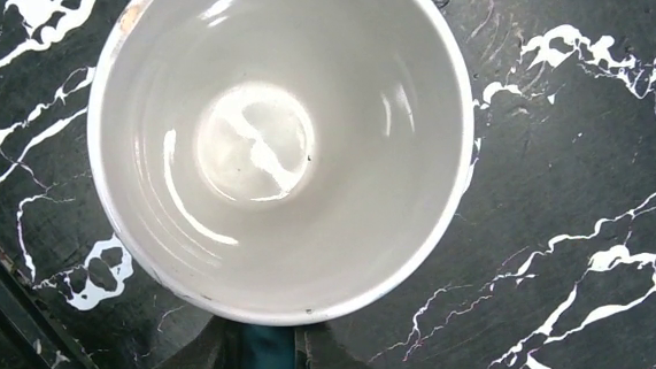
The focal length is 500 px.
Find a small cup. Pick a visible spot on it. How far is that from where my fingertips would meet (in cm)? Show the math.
Where the fingertips would meet: at (269, 310), depth ≈ 14.9 cm
Small cup: at (330, 44), depth ≈ 11.8 cm
Forward = object depth − fingertip depth = 11.8 − 14.9 = -3.1 cm
Right of the fingertips ≈ 1.6 cm
Down from the fingertips ≈ -6.7 cm
Total distance = √(forward² + right² + down²) = √((-3.1)² + 1.6² + (-6.7)²) = 7.6 cm
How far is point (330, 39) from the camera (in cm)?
11.7
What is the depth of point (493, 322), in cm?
25.1
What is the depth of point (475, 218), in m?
0.24
